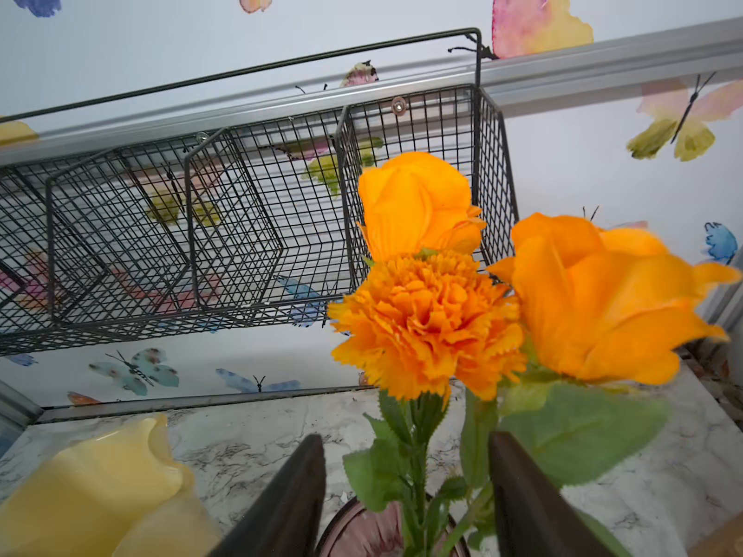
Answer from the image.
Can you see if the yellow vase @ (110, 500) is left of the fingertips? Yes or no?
Yes.
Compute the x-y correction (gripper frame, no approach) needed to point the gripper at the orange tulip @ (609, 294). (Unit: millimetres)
Right by 62 millimetres, then up by 41 millimetres.
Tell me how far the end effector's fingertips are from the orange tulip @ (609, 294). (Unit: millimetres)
77 millimetres.
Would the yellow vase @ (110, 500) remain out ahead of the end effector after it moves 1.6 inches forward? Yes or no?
Yes.
